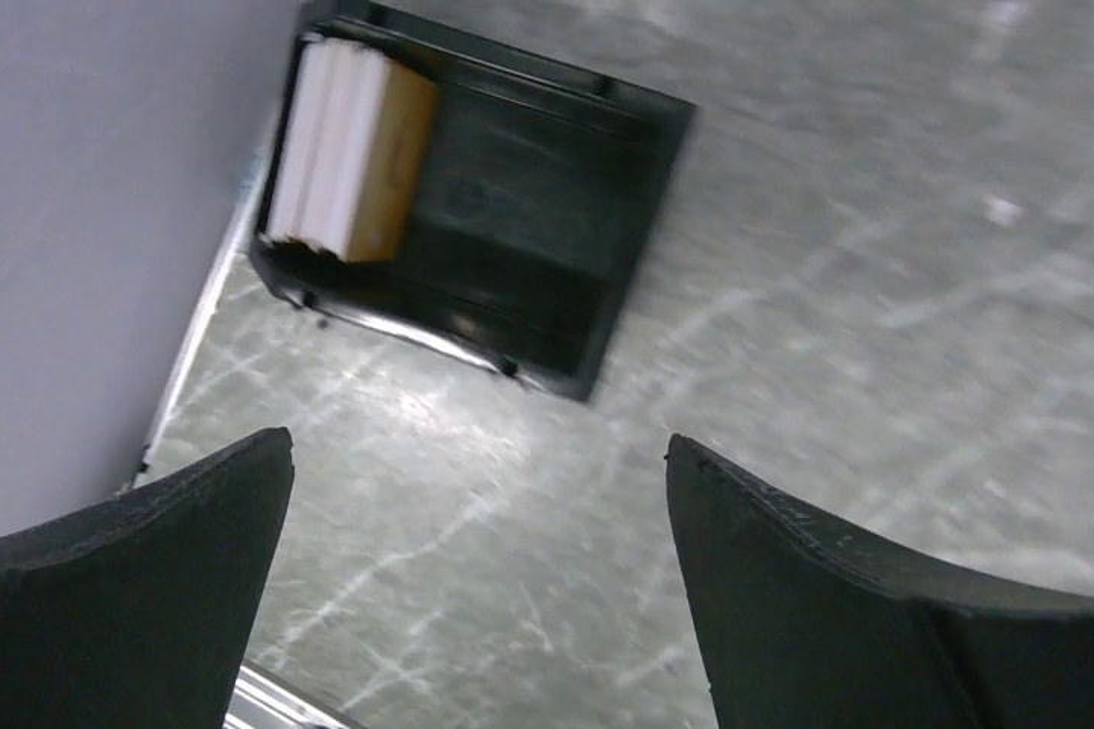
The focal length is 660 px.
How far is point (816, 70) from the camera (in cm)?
29.5
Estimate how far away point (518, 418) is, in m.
0.35
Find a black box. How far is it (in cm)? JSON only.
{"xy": [552, 151], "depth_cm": 31.7}
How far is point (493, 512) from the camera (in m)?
0.37
